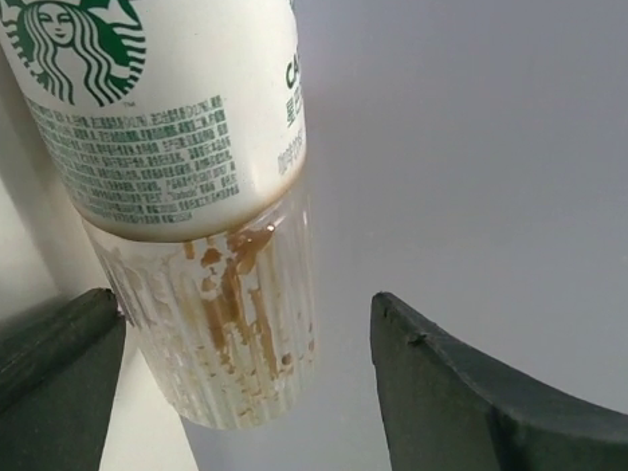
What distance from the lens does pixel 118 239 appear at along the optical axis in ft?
0.32

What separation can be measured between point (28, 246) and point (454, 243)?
107 mm

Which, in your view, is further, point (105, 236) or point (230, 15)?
point (105, 236)

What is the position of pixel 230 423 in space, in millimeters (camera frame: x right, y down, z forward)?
(-20, 44, 135)

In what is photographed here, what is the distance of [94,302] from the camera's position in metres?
0.12

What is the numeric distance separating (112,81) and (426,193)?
0.10 m

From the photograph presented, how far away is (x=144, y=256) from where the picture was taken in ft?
0.32

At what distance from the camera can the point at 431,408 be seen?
0.10 metres

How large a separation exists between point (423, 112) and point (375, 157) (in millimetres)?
17

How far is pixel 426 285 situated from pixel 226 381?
0.07 meters

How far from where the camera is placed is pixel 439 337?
0.357 ft

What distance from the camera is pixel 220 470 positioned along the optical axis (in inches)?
11.33

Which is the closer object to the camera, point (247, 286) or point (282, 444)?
point (247, 286)

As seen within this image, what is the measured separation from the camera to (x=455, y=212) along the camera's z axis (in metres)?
0.15

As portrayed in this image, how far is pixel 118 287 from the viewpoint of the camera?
0.373 feet

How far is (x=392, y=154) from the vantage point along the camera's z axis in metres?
0.14

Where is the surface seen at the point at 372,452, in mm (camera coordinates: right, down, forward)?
(25, 96, 260)

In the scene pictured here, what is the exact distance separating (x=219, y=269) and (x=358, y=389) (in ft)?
0.45

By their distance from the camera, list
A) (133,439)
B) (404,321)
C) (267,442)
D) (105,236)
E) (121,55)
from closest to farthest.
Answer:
(121,55) → (105,236) → (404,321) → (133,439) → (267,442)

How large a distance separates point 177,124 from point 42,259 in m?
0.06

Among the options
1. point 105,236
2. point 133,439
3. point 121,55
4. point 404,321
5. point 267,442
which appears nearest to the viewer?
point 121,55

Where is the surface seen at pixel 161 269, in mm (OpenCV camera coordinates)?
(-27, 6, 100)

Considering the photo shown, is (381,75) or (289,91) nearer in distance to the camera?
(289,91)
